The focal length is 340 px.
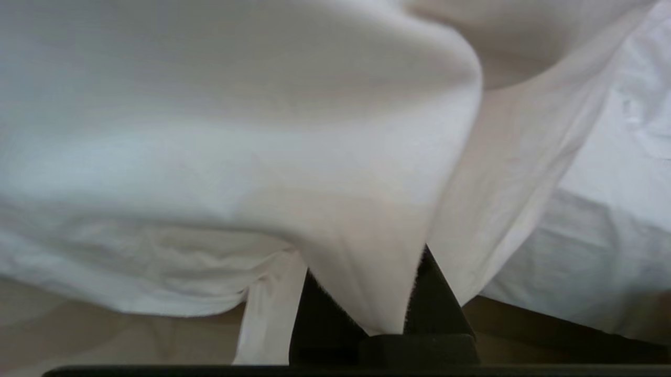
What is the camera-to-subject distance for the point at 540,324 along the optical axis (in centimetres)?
78.1

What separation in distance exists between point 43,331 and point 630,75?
1.13m

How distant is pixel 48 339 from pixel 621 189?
957mm

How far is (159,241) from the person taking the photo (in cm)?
45.1

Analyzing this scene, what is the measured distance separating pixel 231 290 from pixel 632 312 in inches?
22.61

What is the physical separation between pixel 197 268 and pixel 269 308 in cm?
14.5

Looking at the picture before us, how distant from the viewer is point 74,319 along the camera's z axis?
661 mm

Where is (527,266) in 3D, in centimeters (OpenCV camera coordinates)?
(26.1, 10.8, 46.0)

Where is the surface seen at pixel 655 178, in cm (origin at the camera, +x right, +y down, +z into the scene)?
(39.1, -1.2, 41.2)

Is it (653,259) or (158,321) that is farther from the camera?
(158,321)

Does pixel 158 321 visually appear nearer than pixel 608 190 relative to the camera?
No

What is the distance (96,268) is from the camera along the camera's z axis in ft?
1.62

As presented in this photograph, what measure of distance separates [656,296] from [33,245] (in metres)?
0.87

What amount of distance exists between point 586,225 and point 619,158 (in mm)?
97

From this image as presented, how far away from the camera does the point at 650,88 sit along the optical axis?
497 millimetres

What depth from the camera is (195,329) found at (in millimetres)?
694

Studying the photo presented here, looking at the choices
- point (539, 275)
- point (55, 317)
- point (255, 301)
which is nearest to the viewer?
point (255, 301)

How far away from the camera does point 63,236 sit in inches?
17.63

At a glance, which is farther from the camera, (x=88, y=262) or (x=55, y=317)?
(x=55, y=317)

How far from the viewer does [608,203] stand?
38.5 cm

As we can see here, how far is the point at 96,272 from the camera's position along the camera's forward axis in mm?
498

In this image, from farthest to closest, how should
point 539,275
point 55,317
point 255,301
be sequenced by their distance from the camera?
point 55,317, point 539,275, point 255,301

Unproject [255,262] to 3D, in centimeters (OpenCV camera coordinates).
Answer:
(-9.8, 8.8, 40.3)
